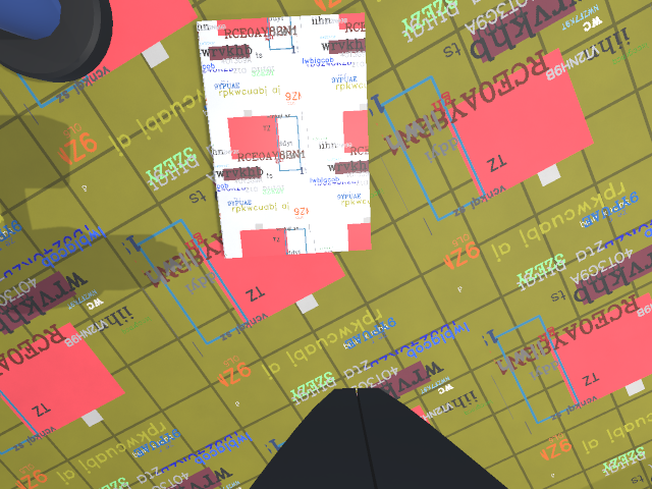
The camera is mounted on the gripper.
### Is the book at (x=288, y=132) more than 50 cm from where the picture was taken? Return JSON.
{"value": false}

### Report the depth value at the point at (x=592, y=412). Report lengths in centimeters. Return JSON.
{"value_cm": 38.3}

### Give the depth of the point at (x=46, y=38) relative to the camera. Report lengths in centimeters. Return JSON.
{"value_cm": 27.3}

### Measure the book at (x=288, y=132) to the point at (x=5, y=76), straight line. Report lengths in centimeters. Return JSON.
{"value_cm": 21.1}

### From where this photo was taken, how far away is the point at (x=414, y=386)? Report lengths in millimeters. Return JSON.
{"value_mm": 370}

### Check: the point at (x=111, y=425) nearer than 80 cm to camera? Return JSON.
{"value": true}

